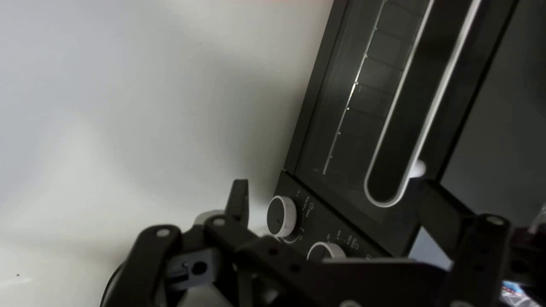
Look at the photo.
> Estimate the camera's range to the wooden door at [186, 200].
No wooden door visible
